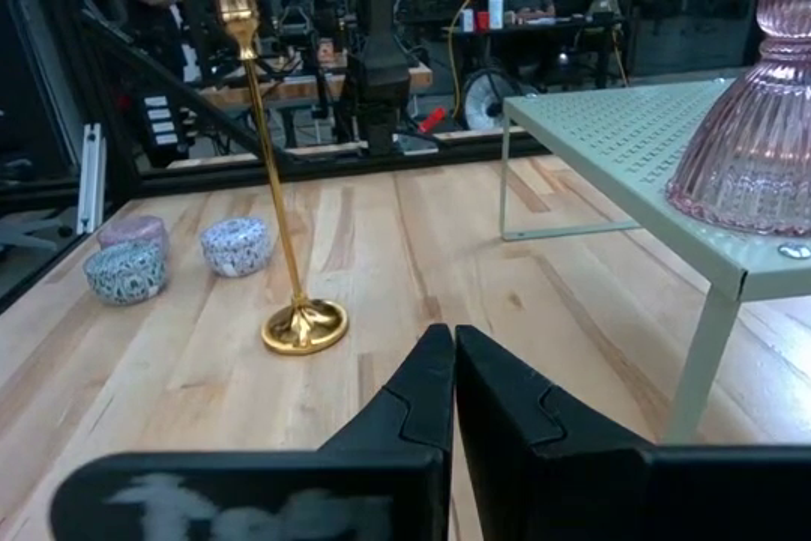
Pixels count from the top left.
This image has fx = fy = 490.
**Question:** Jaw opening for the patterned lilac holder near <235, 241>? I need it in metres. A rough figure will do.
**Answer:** 0.06 m.

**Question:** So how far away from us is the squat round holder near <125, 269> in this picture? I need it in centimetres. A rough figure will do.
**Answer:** 41 cm.

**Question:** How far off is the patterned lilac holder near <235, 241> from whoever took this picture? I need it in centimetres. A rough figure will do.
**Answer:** 44 cm.

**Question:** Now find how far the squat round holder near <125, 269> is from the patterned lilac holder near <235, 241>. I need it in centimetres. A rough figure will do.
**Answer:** 9 cm.

